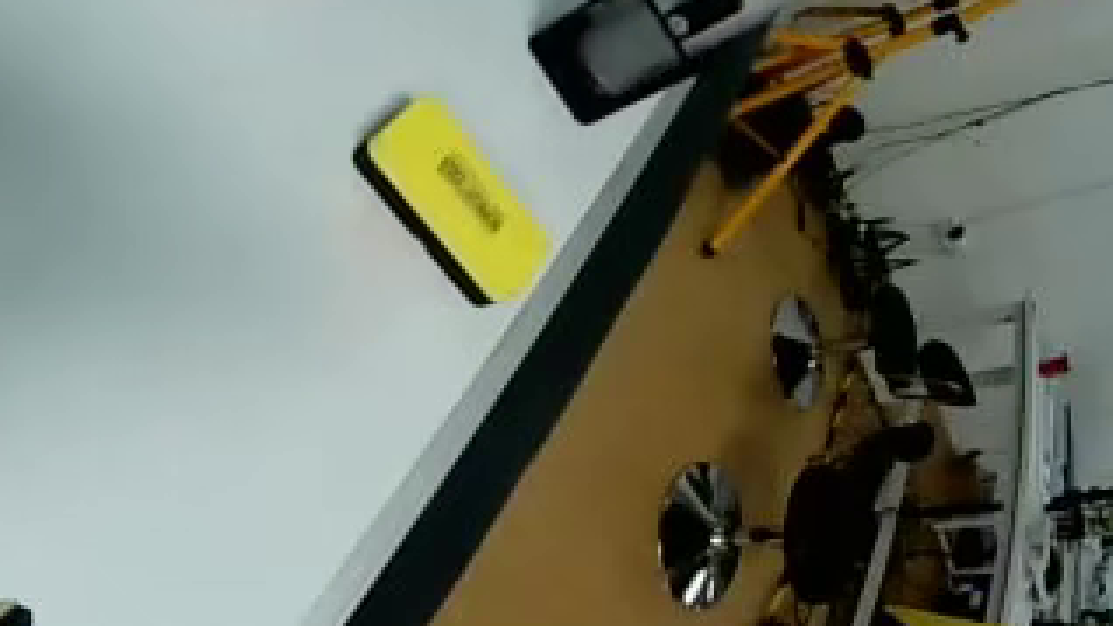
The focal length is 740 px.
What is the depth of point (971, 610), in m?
2.608
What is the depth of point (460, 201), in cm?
37.0
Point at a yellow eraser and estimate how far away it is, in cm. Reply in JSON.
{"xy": [421, 162], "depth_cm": 36.1}
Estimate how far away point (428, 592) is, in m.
0.345
